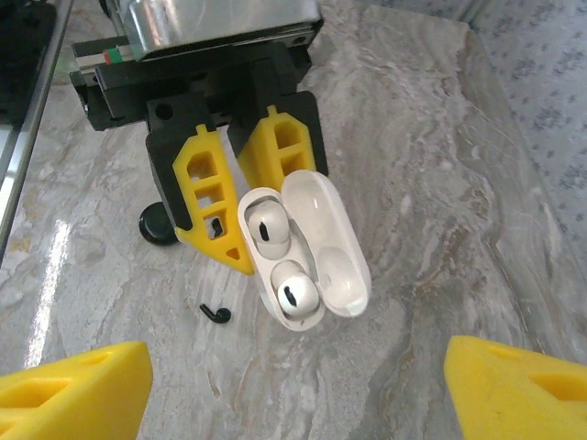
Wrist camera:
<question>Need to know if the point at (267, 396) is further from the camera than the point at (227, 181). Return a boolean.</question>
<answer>true</answer>
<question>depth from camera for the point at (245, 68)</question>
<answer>approx. 0.138 meters</answer>
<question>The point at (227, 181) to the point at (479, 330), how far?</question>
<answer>approx. 0.407 meters</answer>
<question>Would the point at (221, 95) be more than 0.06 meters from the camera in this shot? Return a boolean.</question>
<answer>true</answer>
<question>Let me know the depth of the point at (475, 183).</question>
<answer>approx. 0.534 meters</answer>
